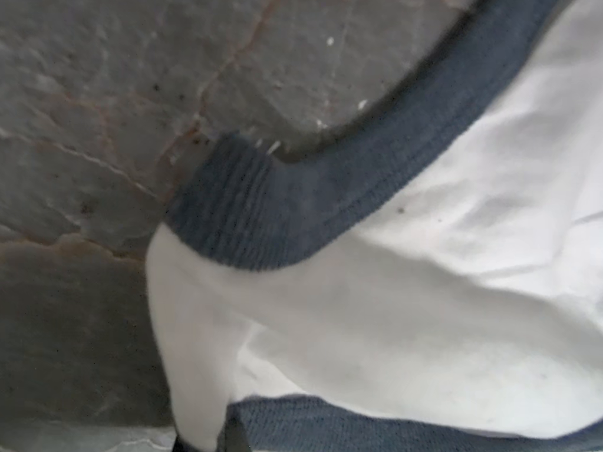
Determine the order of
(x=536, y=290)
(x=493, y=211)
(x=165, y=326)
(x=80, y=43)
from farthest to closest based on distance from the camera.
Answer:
(x=536, y=290) > (x=493, y=211) > (x=165, y=326) > (x=80, y=43)

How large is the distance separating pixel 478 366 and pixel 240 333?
78 mm

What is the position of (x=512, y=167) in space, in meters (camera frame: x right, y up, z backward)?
(0.047, 0.013, -0.107)

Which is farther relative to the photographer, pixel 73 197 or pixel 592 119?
pixel 592 119

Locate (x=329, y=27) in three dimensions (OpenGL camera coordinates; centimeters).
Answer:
(0.4, 3.6, -8.1)

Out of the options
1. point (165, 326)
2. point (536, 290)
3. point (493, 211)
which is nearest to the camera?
point (165, 326)

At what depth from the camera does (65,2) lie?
0.057 m

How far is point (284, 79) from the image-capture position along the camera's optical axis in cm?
8.0

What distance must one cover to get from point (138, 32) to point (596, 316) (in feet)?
0.520

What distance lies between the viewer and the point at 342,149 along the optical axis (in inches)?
3.49

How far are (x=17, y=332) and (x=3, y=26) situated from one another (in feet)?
0.173

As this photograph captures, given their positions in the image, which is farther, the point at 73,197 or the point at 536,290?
the point at 536,290

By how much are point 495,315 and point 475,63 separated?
65mm

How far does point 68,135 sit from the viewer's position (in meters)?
0.063

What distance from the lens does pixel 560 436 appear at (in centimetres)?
18.9

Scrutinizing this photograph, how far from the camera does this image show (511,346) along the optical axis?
13.4 cm

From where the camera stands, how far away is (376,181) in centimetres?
9.3

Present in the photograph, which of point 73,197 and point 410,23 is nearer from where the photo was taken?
point 73,197

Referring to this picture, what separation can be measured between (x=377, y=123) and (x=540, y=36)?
0.041 metres

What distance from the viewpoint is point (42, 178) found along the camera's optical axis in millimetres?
62

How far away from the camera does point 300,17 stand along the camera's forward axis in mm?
78

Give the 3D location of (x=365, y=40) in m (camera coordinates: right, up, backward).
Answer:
(0.012, 0.035, -0.086)
